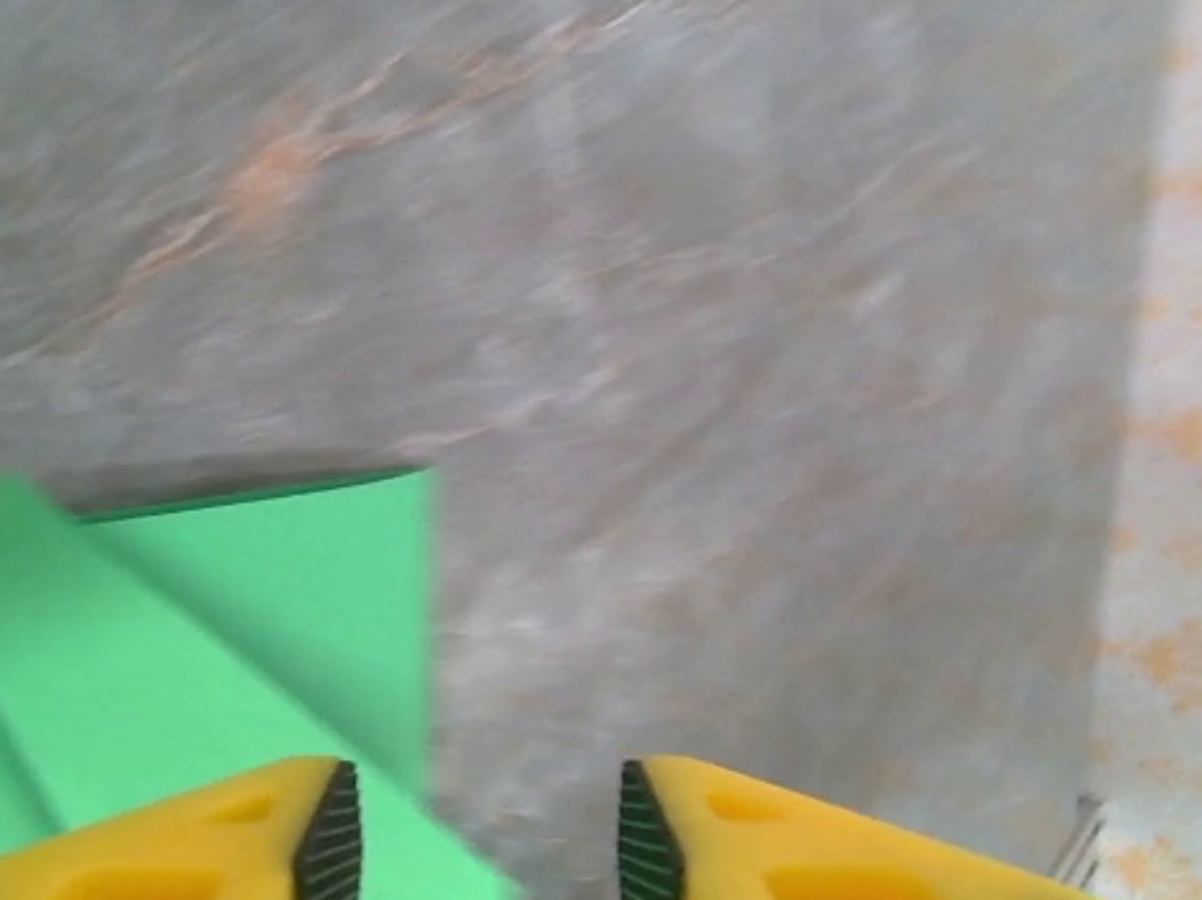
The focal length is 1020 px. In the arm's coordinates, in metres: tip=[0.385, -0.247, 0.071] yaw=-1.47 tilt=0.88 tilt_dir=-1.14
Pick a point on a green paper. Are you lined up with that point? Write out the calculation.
Green paper: at (130, 707)
Going straight down, the gripper lands at: (170, 648)
Offset right in the image ≈ -0.006 m
Offset up in the image ≈ -0.006 m
Image right, in the arm's axes = (cos(yaw), sin(yaw)) = (cos(-1.47), sin(-1.47)) = (0.101, -0.995)
Image up, in the arm's axes = (-sin(yaw), cos(yaw)) = (0.995, 0.101)
Move = offset right × image right + offset up × image up = -0.006 × (0.101, -0.995) + (-0.006) × (0.995, 0.101) = (-0.007, 0.005) m
Target = tip + move = (0.385, -0.247) + (-0.007, 0.005) = (0.378, -0.242) m
Length of the move = √((-0.007)² + 0.005²) = 0.009 m
Lined up (within 0.02 m)? 0.009 < 0.02, so yes
